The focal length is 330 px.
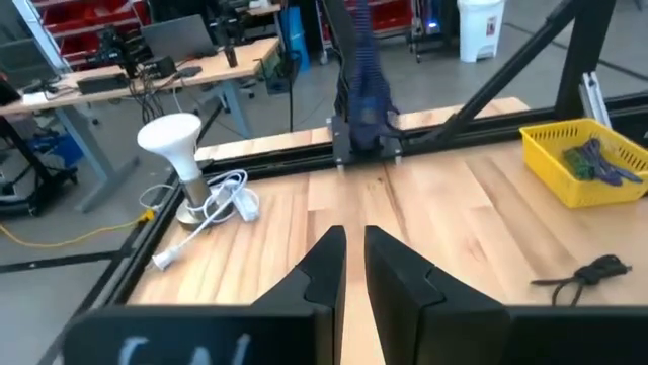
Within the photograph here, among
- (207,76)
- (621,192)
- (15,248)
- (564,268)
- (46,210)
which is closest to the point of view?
(564,268)

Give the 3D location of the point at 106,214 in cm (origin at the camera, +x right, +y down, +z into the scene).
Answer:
(-151.0, 19.9, 223.1)

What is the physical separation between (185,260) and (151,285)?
56 millimetres

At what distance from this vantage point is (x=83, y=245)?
6.506ft

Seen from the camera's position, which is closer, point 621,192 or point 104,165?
point 621,192

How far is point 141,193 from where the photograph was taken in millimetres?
2387

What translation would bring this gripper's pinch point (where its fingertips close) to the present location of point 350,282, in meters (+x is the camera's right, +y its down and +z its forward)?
(0.020, 0.102, 0.300)

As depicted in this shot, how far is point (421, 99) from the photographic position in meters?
2.82

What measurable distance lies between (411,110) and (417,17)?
5.521 feet

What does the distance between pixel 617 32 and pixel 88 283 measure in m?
4.83

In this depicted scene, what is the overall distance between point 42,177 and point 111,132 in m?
1.09

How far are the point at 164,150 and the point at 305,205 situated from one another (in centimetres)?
23.1

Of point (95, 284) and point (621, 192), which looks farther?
point (95, 284)

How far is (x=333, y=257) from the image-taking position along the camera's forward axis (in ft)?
0.26

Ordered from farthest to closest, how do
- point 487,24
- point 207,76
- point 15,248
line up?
point 487,24 > point 15,248 > point 207,76

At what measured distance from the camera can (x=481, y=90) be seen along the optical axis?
560 millimetres

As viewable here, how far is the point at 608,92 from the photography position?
232.3cm

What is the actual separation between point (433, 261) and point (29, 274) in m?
2.35

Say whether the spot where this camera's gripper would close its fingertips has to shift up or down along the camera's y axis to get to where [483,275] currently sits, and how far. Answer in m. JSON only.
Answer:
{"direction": "down", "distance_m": 0.087}

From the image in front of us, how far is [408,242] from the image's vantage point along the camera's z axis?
0.45m

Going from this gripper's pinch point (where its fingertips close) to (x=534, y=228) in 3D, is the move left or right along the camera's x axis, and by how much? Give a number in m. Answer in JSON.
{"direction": "right", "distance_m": 0.263}

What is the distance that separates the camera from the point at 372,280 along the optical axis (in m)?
0.09

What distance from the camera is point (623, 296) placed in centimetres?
33.5

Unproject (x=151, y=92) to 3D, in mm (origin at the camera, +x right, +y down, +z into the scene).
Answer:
(-914, -482, 1696)

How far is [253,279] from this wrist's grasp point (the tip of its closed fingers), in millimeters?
365

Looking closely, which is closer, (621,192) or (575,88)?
(621,192)

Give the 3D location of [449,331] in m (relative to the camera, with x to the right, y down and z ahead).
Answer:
(0.018, 0.021, 0.048)
